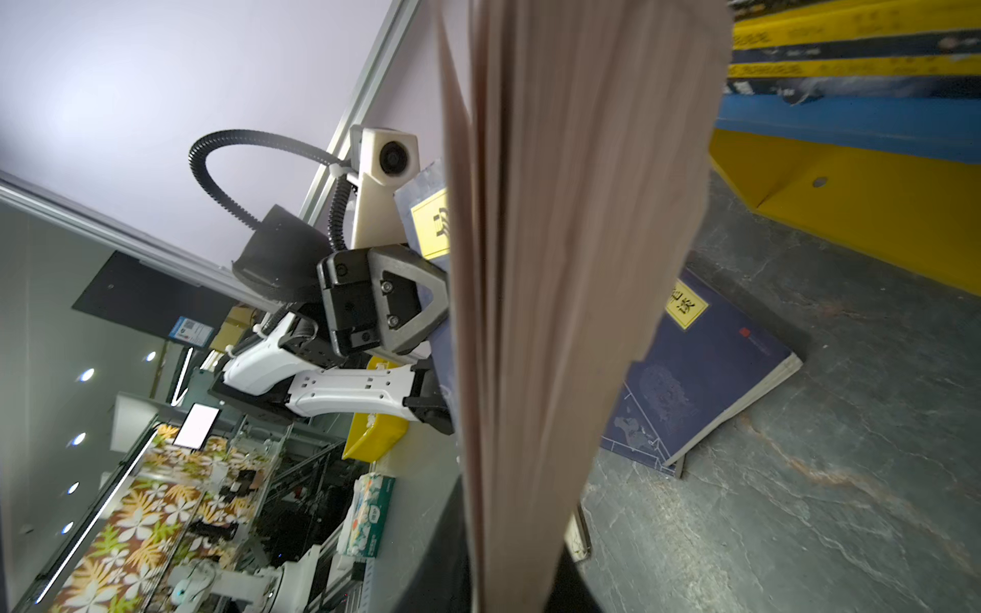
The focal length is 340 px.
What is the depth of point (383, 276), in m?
0.221
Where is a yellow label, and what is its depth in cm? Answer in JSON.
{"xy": [430, 213], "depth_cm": 20.1}
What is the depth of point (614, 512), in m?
0.332
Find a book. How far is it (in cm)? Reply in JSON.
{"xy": [713, 362], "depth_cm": 29.2}
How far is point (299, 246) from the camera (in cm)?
27.2
